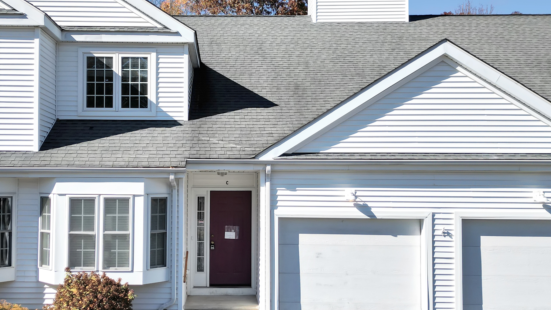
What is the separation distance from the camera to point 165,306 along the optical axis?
993 cm

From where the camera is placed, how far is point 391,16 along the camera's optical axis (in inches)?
647

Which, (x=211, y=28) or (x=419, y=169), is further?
(x=211, y=28)

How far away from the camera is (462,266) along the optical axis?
10386 mm

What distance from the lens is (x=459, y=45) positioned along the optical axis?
14824 mm

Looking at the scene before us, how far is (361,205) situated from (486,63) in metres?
3.53

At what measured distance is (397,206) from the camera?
405 inches

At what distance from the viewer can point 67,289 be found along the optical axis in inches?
346

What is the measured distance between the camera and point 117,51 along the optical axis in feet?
36.5

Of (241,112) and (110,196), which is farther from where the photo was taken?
(241,112)

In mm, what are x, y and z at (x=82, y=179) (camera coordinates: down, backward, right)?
(459, -9616, -3668)

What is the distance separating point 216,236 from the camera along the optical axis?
39.6 ft

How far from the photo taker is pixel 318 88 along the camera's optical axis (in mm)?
12622

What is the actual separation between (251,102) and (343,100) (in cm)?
266

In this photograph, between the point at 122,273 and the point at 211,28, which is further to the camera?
the point at 211,28

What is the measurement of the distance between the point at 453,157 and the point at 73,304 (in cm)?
740

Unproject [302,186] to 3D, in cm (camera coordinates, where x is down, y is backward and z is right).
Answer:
(61, -1018, 50)

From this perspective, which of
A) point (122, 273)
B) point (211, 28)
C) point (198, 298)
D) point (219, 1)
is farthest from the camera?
point (219, 1)

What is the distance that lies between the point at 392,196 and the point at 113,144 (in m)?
5.55

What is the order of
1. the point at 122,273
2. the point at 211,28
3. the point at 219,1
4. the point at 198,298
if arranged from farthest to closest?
the point at 219,1 → the point at 211,28 → the point at 198,298 → the point at 122,273

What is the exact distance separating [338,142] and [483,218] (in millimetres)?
3107

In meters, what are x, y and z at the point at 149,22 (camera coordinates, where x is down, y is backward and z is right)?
(-2.87, -11.23, -2.74)

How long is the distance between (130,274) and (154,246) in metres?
0.69
